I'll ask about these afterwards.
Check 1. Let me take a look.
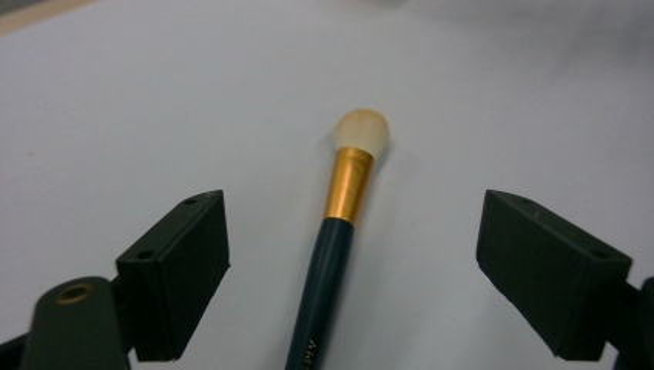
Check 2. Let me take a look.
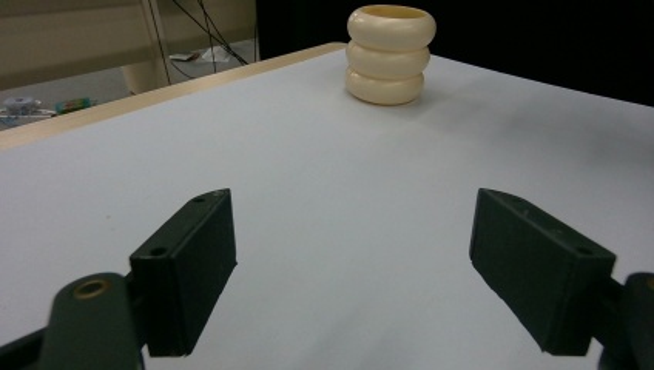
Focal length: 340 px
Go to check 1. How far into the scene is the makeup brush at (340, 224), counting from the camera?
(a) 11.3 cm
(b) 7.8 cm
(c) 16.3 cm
c
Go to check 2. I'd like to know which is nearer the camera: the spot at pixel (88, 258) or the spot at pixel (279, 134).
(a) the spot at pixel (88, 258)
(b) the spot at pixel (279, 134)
a
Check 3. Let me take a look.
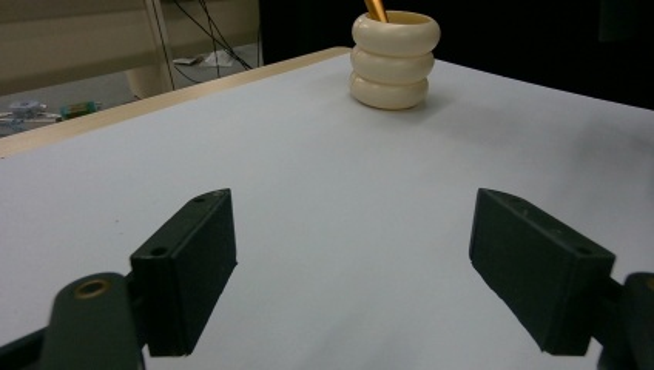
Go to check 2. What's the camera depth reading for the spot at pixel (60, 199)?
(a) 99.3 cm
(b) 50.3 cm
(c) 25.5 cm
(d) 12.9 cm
c
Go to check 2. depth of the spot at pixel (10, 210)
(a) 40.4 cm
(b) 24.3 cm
b
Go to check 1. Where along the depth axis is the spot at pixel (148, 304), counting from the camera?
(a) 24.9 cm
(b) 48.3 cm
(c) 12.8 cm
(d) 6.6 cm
d
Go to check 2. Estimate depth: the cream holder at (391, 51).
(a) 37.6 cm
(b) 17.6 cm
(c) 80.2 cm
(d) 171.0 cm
a
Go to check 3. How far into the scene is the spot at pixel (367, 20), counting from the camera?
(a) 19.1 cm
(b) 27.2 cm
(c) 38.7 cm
c
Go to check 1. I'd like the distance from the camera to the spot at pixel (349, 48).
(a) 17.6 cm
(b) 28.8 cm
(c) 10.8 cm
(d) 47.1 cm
b
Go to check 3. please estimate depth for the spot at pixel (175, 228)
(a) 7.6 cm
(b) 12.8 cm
a
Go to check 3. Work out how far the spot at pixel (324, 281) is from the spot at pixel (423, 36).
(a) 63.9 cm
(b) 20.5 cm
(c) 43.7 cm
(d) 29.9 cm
d
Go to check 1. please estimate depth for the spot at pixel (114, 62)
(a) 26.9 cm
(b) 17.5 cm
a
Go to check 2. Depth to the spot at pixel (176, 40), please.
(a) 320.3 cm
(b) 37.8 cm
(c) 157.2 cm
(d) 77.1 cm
c
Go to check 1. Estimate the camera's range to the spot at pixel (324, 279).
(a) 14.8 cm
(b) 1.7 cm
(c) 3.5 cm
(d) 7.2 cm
a
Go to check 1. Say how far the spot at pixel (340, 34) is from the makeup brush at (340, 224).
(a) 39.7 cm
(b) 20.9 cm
b
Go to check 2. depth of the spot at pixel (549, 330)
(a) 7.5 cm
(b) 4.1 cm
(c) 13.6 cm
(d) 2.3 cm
a
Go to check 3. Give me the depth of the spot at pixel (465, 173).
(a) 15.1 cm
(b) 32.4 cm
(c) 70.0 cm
b
